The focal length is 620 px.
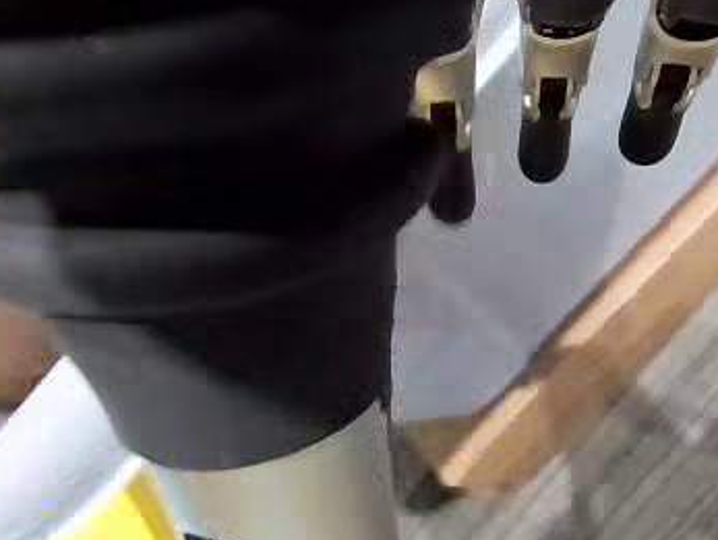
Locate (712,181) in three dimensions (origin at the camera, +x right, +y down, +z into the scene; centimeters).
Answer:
(22.9, -5.9, 38.3)

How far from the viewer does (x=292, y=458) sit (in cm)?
6.9

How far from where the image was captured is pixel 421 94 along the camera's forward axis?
133mm

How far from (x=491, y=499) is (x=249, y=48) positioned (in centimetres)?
60.4

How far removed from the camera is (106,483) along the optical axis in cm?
14.4

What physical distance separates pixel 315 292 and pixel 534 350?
36.6 cm

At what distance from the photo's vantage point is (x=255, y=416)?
6.6 centimetres

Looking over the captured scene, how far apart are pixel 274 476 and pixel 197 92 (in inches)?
1.57

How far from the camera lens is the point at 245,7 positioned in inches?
1.96

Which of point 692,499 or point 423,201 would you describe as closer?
point 423,201

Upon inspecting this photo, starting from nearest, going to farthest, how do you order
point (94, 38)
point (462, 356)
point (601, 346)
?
point (94, 38)
point (462, 356)
point (601, 346)

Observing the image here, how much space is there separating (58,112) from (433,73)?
88 millimetres

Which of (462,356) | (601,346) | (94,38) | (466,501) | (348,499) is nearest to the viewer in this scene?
(94,38)

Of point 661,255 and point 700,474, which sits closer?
point 661,255

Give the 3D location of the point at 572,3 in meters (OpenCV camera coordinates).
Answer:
(0.037, -0.046, 0.107)

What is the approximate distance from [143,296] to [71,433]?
3.75 inches

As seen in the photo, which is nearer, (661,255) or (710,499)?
(661,255)

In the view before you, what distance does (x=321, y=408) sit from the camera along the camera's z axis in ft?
0.226

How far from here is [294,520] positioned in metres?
0.071

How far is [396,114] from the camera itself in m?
0.061

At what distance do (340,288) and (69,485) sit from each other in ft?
0.348

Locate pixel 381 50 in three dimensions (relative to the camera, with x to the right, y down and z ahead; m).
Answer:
(0.002, -0.019, 0.056)

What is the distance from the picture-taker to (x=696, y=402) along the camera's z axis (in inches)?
20.10
